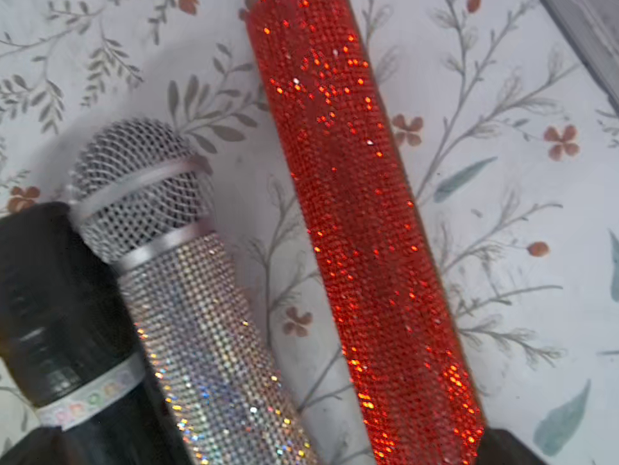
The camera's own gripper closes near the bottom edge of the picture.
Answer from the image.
Question: vertical offset, wrist-cam image, gripper line to the silver rhinestone microphone at (141, 191)
I need it in metres. A rough figure will do. Return JSON. Count down as positive.
Answer: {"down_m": -0.03}

Question: What's the remaining forward stroke to the red rhinestone microphone at (363, 223)? I need it in metres. A rough figure will do. Return JSON.
Answer: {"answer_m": 0.07}

Question: Going 0.12 m along the direction the fingers point: short of the silver rhinestone microphone at (141, 191) still? Return JSON.
Answer: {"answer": false}

Question: So if I just push forward from here, do I pass within 0.05 m of the red rhinestone microphone at (363, 223)? Return JSON.
Answer: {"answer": true}

Question: Do you need to move left to be aligned with the silver rhinestone microphone at (141, 191)? Return JSON.
Answer: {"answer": true}

